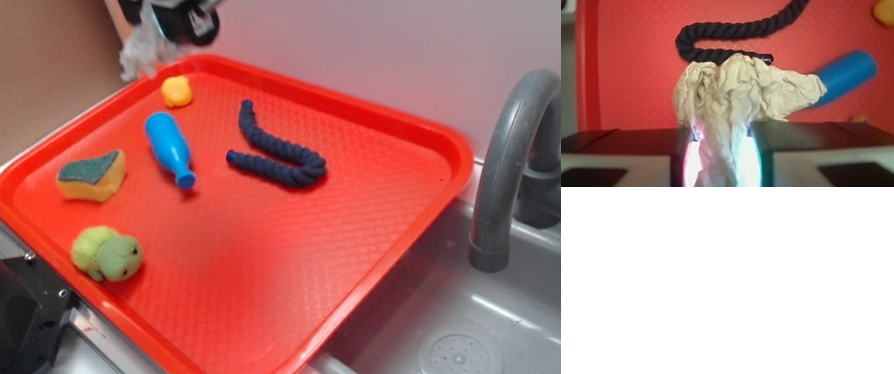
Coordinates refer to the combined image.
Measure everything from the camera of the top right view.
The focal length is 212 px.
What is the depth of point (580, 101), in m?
0.22
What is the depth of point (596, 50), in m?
0.24
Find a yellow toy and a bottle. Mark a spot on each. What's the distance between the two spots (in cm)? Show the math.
Yellow toy: pixel (890, 9), depth ≈ 22.2 cm
Bottle: pixel (845, 76), depth ≈ 20.8 cm
Gap in the image plane ≈ 10.0 cm
Depth gap = 22.2 - 20.8 = 1.4 cm
Total distance = √(gap in the image plane² + depth gap²) = √(10.0² + 1.4²) = 10.1 cm
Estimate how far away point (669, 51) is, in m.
0.24
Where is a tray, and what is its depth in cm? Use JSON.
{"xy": [634, 24], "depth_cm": 24.3}
